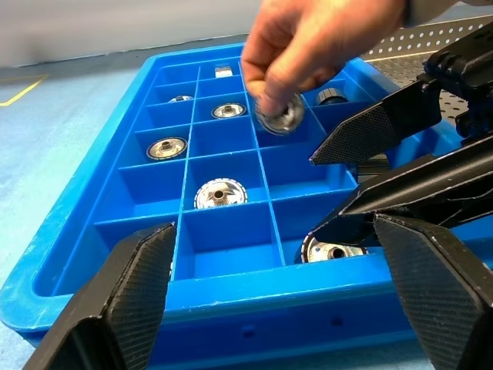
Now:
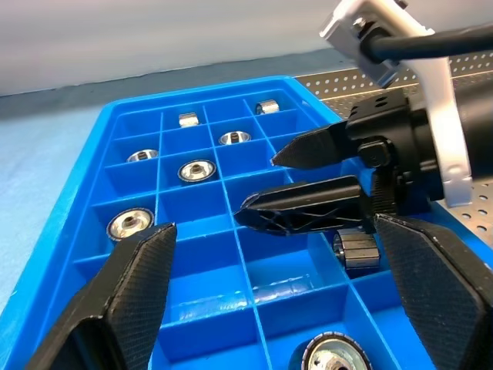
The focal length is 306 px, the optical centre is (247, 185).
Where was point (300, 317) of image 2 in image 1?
[311, 221]
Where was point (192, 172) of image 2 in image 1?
[224, 112]
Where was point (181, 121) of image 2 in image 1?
[217, 73]
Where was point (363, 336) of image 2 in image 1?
hidden
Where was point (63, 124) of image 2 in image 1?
[111, 82]
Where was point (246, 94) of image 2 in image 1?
hidden
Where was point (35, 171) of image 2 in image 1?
[86, 117]
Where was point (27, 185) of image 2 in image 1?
[79, 127]
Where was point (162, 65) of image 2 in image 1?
[202, 33]
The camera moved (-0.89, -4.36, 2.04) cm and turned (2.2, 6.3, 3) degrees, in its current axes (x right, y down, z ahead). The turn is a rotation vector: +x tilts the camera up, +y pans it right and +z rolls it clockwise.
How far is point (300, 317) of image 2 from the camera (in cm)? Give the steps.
In image 1: (311, 221)
Lens distortion: small
Without the rotation = (311, 221) rotated by (-2.2, -6.3, -3) degrees = (279, 230)
Disparity in y = 230 - 317 = -87 px
Pixels from centre = 230 - 185 = 45 px
Depth = (focal length * move down - pixels from centre * move ahead) / disparity = (306 * (-4.36) - 45 * 2.04) / (-87) = (-1334.16 - 91.8) / (-87) = -1425.96 / (-87) = 16.4 cm
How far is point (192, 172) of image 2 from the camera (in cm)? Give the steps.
In image 1: (224, 112)
Lens distortion: small
Without the rotation = (224, 112) rotated by (-2.2, -6.3, -3) degrees = (187, 126)
Disparity in y = 126 - 172 = -46 px
Pixels from centre = 126 - 185 = -59 px
Depth = (focal length * move down - pixels from centre * move ahead) / disparity = (306 * (-4.36) - (-59) * 2.04) / (-46) = (-1334.16 - (-120.36)) / (-46) = -1213.8 / (-46) = 26.4 cm
